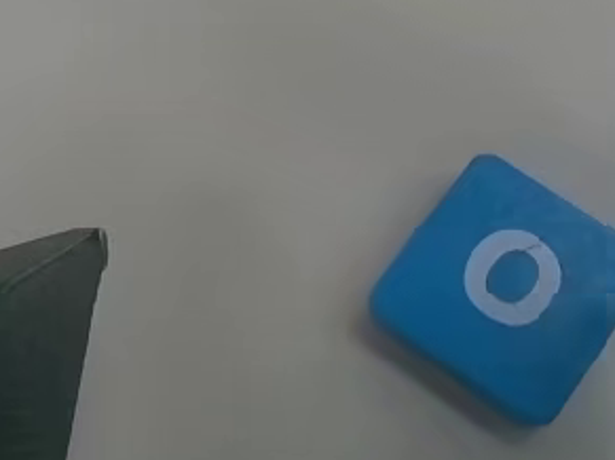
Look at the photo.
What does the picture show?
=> A blue, rounded-corner square piece with a white ring on it lies on a plain grey surface, with a dark gripper finger at the left edge.
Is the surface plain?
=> Yes, the surface is plain, with no pattern.
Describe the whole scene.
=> A plain, pale grey surface fills most of the view. On the right is a flat blue square piece, turned at an angle, with a white ring shape on its face. A dark, tapered part, likely a gripper finger, enters from the lower left.
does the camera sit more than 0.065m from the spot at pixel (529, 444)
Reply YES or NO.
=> YES
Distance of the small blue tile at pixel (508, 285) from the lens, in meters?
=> 0.114m
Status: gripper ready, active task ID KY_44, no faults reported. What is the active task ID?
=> KY_44
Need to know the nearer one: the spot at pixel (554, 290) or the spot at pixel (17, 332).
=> the spot at pixel (17, 332)
